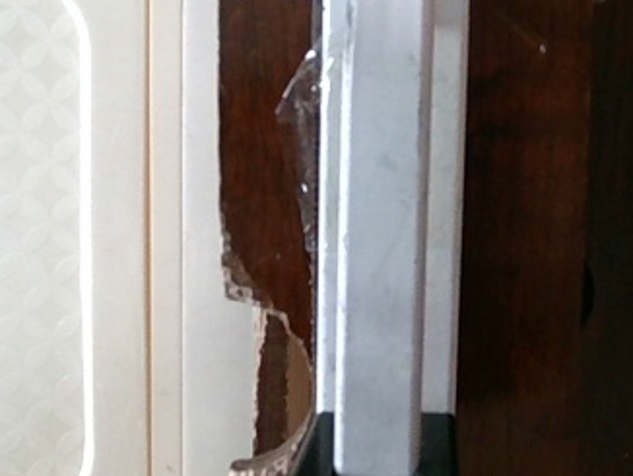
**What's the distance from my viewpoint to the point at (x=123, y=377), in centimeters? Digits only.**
30.2

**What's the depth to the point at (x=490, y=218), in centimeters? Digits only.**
16.2

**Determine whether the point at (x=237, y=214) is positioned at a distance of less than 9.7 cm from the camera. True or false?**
false

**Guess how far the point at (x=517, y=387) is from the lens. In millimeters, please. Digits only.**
170

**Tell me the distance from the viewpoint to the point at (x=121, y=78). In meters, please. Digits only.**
0.287

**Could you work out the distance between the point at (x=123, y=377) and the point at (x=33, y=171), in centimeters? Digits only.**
8.4

